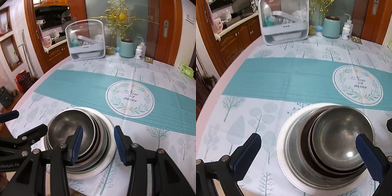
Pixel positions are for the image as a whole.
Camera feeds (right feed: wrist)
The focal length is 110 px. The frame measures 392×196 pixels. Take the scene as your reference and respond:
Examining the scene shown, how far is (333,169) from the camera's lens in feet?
0.451

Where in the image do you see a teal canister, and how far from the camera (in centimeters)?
[330,26], 54.4 centimeters

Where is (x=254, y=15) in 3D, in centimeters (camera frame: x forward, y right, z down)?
(152.5, -74.7, -146.5)

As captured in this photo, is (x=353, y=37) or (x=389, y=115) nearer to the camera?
(x=389, y=115)

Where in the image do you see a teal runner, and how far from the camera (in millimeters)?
(289, 80), 375 millimeters

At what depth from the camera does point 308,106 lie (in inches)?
11.18

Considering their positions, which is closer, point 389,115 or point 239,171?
point 239,171

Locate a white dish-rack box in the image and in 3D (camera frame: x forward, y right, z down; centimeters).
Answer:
(284, 18), at (45.4, -6.0, -38.9)

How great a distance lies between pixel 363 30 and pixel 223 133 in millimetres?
971

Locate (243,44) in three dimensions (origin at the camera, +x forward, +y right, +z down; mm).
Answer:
(1493, -807, -826)

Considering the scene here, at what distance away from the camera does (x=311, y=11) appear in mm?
619

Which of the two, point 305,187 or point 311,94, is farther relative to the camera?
point 311,94

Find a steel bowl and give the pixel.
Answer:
(342, 139)

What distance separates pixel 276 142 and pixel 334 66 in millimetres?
346

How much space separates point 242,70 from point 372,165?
1.649 ft

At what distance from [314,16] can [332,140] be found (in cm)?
80.7

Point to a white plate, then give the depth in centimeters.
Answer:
[284,162], 20.3 centimeters

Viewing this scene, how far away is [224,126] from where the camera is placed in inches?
11.07

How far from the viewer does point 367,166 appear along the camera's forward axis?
68mm

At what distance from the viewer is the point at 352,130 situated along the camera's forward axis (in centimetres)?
17.2

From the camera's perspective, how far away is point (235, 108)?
31.9 cm

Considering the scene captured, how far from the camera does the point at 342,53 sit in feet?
1.582
